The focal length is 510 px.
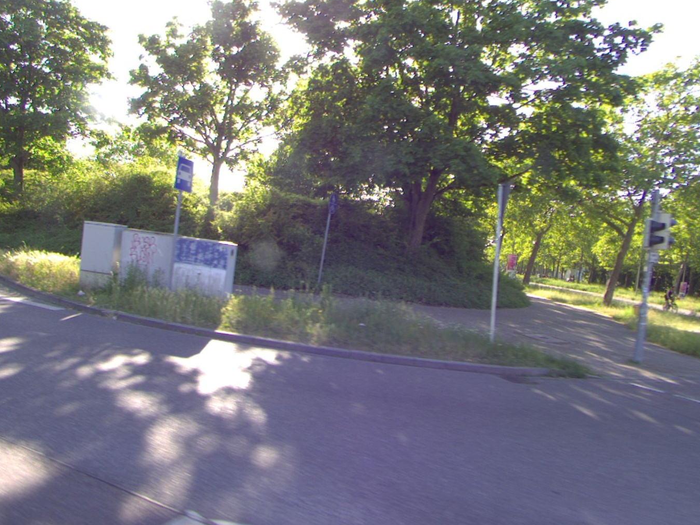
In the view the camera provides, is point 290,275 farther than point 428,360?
Yes

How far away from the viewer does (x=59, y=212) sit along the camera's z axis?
18854 millimetres

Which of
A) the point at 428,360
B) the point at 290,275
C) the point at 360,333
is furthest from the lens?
the point at 290,275

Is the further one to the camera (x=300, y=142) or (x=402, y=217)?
(x=402, y=217)

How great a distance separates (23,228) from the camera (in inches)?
779

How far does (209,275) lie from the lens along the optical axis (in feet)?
32.1

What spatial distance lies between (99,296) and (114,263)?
35.7 inches

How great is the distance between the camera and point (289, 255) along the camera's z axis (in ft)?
55.5

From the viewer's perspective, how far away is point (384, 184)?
15.7 meters

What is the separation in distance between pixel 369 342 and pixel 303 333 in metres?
1.11

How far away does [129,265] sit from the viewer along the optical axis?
1007cm

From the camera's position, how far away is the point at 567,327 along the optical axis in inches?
617

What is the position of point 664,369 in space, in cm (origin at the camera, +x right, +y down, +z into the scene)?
(648, 212, 1094)

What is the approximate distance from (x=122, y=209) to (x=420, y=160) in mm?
11074

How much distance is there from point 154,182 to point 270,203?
4.68 m

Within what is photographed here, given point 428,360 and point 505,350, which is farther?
point 505,350

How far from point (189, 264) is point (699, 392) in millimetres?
9238

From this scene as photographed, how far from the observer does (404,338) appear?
29.0 ft

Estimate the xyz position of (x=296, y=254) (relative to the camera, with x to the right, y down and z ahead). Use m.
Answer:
(-1.66, -0.23, 15.59)

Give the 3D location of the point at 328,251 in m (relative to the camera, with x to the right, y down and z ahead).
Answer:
(-0.74, -0.36, 17.37)

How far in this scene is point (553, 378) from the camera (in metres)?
8.50

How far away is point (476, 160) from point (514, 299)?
7.90m

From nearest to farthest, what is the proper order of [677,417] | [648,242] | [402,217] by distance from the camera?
[677,417] → [648,242] → [402,217]
